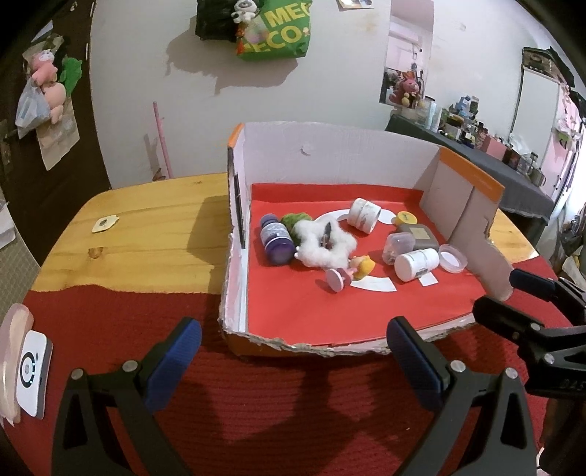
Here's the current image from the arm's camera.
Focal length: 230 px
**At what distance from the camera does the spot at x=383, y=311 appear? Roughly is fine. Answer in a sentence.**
The spot at x=383, y=311 sits 18 centimeters from the camera.

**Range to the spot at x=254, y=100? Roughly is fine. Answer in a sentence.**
In this image, the depth of the spot at x=254, y=100 is roughly 97 centimeters.

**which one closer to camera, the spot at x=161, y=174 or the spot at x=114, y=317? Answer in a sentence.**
Looking at the spot at x=161, y=174 and the spot at x=114, y=317, the camera sits closer to the spot at x=114, y=317.

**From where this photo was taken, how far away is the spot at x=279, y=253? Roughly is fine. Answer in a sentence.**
The range from the camera to the spot at x=279, y=253 is 20 centimeters.

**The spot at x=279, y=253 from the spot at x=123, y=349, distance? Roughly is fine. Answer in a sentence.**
The vector from the spot at x=279, y=253 to the spot at x=123, y=349 has a length of 17 centimeters.

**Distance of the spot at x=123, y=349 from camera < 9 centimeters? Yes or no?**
No.

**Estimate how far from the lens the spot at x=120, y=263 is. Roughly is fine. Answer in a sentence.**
The camera sees the spot at x=120, y=263 at a depth of 21 centimeters.

